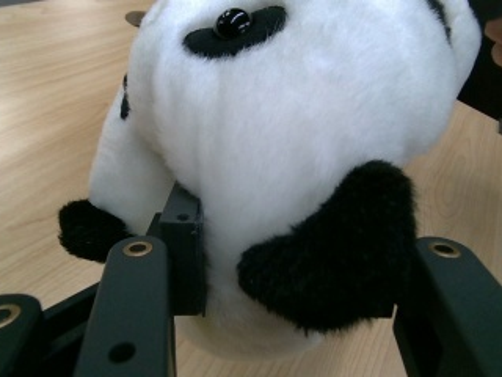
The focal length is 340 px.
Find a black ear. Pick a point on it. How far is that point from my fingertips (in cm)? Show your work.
Where the fingertips would meet: at (264, 194), depth ≈ 11.2 cm
Black ear: at (93, 230), depth ≈ 11.0 cm
Forward = object depth - fingertip depth = 11.0 - 11.2 = -0.2 cm
Right of the fingertips ≈ -5.5 cm
Down from the fingertips ≈ 1.1 cm
Straight-line distance = √(forward² + right² + down²) = √((-0.2)² + (-5.5)² + 1.1²) = 5.6 cm
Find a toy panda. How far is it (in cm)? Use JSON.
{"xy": [286, 98], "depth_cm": 8.5}
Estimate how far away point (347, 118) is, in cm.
8.4
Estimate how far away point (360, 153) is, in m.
0.09
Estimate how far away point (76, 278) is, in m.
0.19
